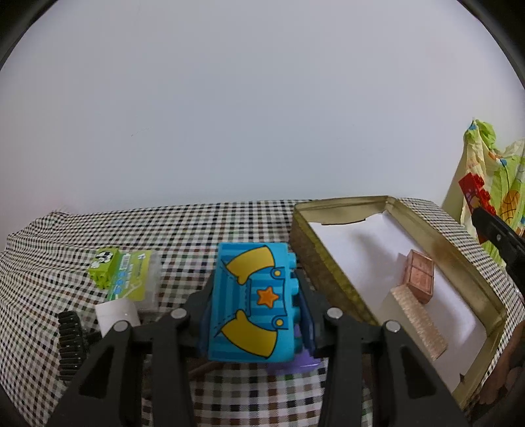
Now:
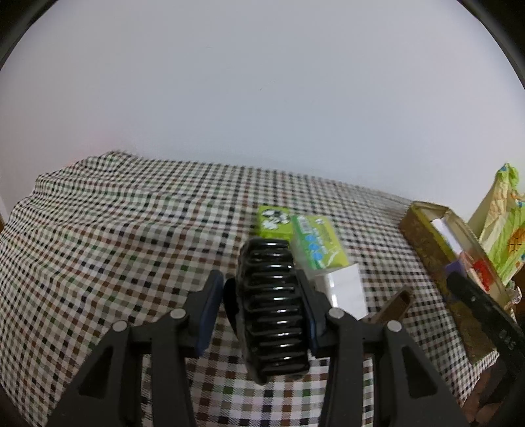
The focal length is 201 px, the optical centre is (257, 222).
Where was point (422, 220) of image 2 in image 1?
[302, 226]
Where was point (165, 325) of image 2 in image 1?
on the gripper
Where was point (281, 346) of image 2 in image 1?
moved
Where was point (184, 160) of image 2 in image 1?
[95, 211]
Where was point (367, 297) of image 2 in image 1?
hidden
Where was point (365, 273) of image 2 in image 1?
hidden
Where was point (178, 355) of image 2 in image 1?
on the gripper
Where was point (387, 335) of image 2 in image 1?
on the gripper
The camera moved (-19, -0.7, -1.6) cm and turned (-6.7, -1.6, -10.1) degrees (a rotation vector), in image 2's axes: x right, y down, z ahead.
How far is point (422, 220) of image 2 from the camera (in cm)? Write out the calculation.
In image 1: (302, 226)
Lens distortion: too large to triangulate
Depth ≈ 22.5 cm
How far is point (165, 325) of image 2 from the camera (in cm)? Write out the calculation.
In image 1: it moves with the camera, so can't triangulate
Depth ≈ 6.5 cm
